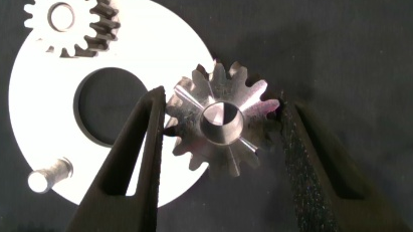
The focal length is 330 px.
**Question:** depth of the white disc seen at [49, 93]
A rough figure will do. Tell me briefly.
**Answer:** Somewhere near 192 mm.

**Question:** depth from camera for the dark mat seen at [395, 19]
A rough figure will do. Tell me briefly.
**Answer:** Somewhere near 186 mm.

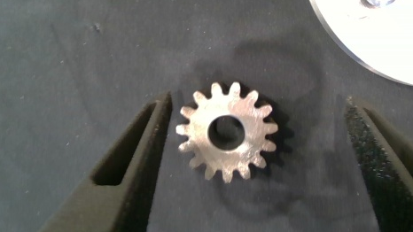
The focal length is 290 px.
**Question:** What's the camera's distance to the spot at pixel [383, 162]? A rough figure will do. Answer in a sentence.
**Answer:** It's 85 mm away.

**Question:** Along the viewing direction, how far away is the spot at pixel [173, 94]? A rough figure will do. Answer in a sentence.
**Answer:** The camera is 141 mm from the spot at pixel [173, 94].

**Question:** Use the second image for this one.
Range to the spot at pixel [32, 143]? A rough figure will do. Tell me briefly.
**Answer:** About 153 mm.

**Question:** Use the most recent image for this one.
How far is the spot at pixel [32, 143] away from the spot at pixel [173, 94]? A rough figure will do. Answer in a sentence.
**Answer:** It comes to 76 mm.

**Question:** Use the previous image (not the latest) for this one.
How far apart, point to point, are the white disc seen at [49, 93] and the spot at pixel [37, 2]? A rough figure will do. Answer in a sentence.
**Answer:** It comes to 55 mm.

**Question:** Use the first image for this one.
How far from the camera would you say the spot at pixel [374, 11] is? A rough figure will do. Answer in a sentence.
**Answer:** That's 185 mm.

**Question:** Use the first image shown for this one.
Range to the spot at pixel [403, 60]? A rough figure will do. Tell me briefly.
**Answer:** Around 189 mm.

